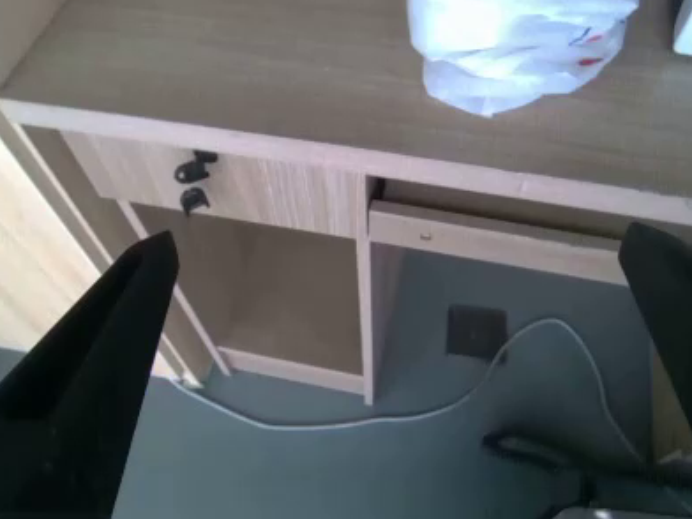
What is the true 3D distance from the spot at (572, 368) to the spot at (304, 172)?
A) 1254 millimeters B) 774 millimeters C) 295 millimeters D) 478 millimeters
B) 774 millimeters
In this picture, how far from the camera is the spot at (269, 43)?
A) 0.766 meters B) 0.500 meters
B) 0.500 meters
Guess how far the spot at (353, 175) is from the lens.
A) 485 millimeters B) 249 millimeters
A) 485 millimeters
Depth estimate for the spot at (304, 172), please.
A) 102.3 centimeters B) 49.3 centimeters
B) 49.3 centimeters
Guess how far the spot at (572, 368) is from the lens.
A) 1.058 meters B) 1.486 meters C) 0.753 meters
A) 1.058 meters
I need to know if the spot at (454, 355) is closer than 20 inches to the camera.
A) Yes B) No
B) No
